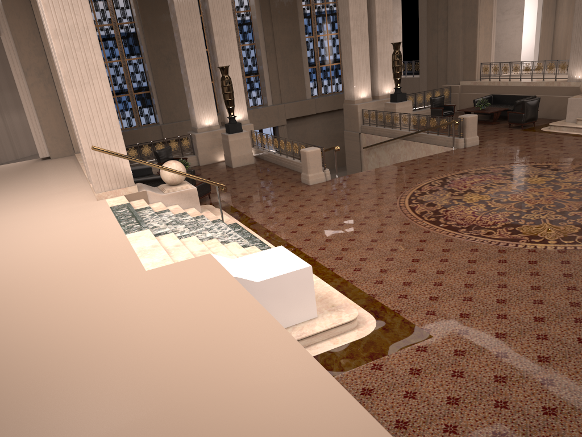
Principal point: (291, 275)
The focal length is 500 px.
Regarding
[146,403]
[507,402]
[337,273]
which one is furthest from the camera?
[337,273]

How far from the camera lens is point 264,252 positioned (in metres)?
6.18

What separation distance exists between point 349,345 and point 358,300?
1.06 m

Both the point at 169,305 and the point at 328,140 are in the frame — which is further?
the point at 328,140

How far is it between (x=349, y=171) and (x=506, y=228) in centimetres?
1157

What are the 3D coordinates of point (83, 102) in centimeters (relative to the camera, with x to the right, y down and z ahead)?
(-349, -292, 842)

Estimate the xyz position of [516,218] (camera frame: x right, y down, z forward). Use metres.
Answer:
(3.83, -0.98, 8.48)

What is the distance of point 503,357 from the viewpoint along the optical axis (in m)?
5.02

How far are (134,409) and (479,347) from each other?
3.54 metres

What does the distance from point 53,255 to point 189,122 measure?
1651cm

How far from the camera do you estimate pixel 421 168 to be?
12294 mm

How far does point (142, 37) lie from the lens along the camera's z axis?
2022 centimetres

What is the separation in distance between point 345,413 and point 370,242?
5.42 meters

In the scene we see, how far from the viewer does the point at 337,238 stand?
859cm

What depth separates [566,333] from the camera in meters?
5.27

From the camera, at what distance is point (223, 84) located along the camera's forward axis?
14277 mm

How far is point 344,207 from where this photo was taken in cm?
1012

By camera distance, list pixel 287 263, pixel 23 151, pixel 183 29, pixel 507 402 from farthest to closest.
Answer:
pixel 23 151, pixel 183 29, pixel 287 263, pixel 507 402

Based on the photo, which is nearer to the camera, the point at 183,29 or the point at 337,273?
the point at 337,273

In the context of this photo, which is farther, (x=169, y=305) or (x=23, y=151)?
(x=23, y=151)

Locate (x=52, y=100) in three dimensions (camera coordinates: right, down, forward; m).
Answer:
(-6.57, -4.82, 13.77)

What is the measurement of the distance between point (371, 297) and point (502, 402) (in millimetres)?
2374

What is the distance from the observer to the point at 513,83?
17.1 m
